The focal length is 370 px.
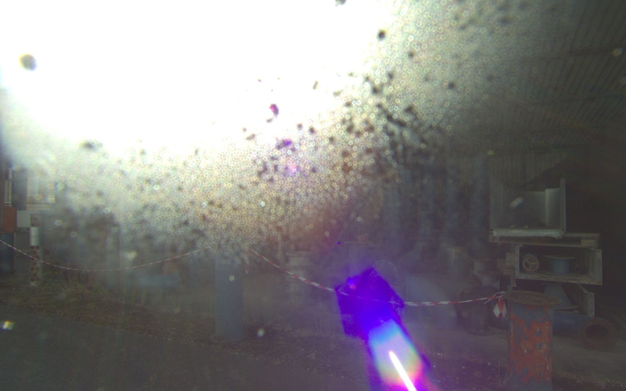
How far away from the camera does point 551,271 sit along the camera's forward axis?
4.95 metres

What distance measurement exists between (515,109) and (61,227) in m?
13.0

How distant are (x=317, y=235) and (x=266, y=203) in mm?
7540

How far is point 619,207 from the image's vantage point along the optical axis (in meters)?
5.13

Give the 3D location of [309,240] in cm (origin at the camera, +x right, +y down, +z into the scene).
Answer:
(-10, 132, 1112)

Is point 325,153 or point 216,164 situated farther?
point 216,164

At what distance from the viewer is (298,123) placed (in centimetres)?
1453

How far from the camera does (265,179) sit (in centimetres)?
2203

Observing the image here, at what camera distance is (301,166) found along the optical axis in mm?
20953

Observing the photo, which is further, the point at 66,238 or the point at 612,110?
the point at 612,110

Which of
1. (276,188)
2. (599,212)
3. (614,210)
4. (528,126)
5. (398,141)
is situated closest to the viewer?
(614,210)

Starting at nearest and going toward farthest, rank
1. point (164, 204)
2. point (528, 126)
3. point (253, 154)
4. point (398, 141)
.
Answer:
1. point (164, 204)
2. point (528, 126)
3. point (398, 141)
4. point (253, 154)

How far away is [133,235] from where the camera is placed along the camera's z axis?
6.48 meters

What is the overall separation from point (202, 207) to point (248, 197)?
4848 mm

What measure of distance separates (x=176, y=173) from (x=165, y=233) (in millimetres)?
7082

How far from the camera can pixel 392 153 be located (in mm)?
18182

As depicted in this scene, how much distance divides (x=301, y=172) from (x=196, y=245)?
46.7 ft

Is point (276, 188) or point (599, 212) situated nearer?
point (599, 212)

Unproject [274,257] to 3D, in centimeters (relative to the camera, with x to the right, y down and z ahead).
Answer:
(-87, 135, 828)

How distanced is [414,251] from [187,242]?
15.1 ft

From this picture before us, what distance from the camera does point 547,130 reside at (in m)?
13.3

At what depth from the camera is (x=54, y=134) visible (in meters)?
18.2

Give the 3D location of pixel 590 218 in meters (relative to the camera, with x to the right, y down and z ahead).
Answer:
(5.20, 0.41, 6.87)
